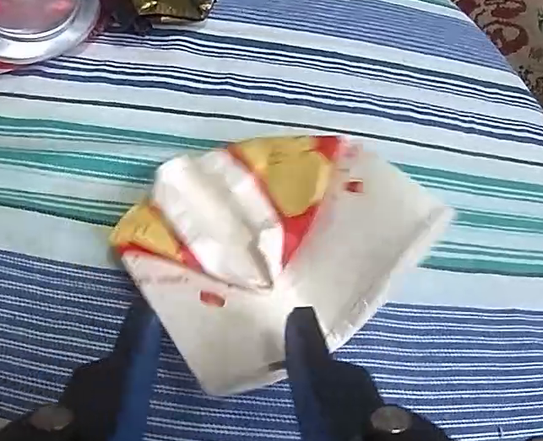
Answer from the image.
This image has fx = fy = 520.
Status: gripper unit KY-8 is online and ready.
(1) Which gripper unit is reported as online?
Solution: The gripper unit reported as online is KY-8.
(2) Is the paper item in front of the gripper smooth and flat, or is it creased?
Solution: It is creased and partly folded.
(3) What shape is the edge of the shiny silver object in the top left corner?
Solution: Its visible edge is curved, as if it were round.
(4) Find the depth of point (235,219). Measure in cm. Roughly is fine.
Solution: Roughly 16 cm
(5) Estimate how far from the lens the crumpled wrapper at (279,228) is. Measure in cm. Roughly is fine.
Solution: Roughly 16 cm
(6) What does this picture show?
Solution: A gripper's two dark fingers are reaching toward a creased white, red and yellow paper item lying on a striped cloth, with a shiny metallic object and a gold-coloured item near the top left.
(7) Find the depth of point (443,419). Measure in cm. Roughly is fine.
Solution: Roughly 14 cm
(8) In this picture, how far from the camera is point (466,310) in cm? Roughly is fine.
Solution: Roughly 17 cm
